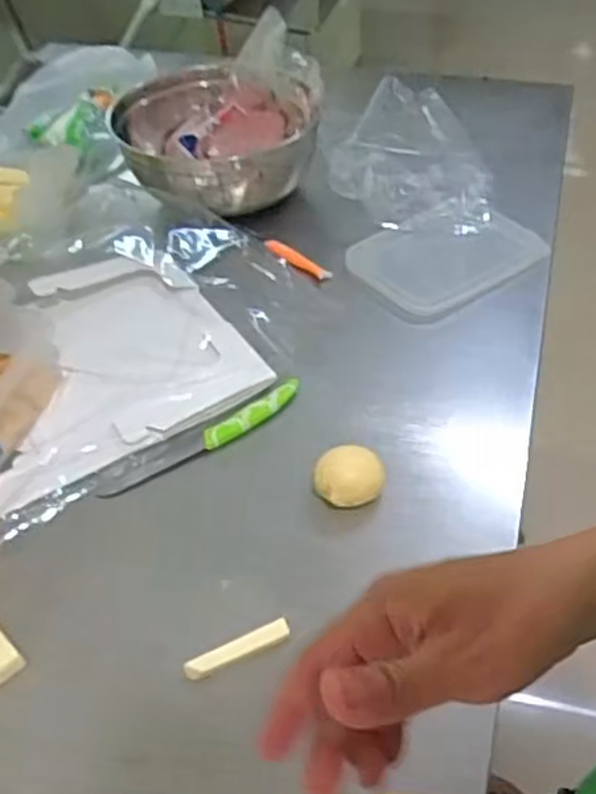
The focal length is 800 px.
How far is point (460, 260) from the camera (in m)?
0.86
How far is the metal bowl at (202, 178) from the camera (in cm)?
92.6
